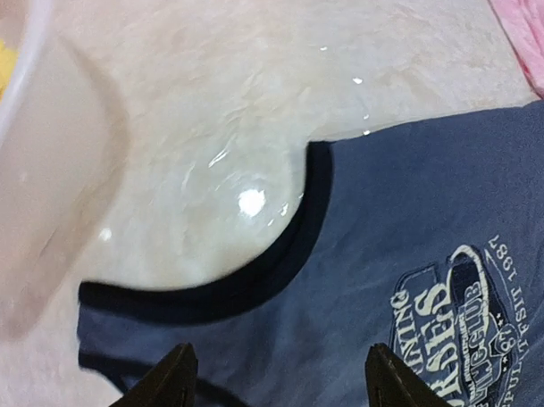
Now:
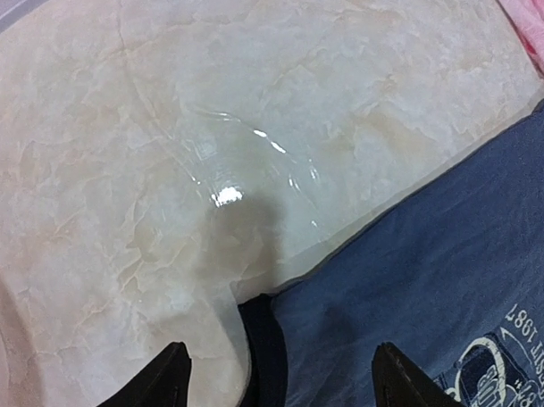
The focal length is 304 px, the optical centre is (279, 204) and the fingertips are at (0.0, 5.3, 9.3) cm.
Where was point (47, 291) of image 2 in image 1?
[164, 116]
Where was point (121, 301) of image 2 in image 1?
[222, 130]
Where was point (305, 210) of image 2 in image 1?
[357, 108]
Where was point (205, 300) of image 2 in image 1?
[283, 141]
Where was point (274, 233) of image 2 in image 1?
[336, 115]
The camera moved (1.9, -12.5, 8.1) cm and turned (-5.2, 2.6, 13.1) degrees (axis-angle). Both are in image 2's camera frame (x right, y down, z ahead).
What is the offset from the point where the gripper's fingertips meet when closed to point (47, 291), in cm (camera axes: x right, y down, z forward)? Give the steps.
Same point in image 1: (164, 116)
Lens distortion: too large to triangulate
Estimated depth ≈ 14.6 cm
Right of the camera ≈ -14.5 cm
Down from the camera ≈ 5.4 cm
From the fingertips = (right, down, depth) − fingertips = (-14.5, 5.4, 14.6) − (0.0, 5.3, 9.3) = (-14.5, 0.1, 5.3) cm
Between the fingers? no
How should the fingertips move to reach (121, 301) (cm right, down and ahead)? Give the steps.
Same point in image 1: (222, 130)
Lens distortion: too large to triangulate
Estimated depth ≈ 15.3 cm
Right of the camera ≈ -9.2 cm
Down from the camera ≈ 5.6 cm
From the fingertips = (right, down, depth) − fingertips = (-9.2, 5.6, 15.3) − (0.0, 5.3, 9.3) = (-9.2, 0.3, 6.0) cm
Between the fingers? no
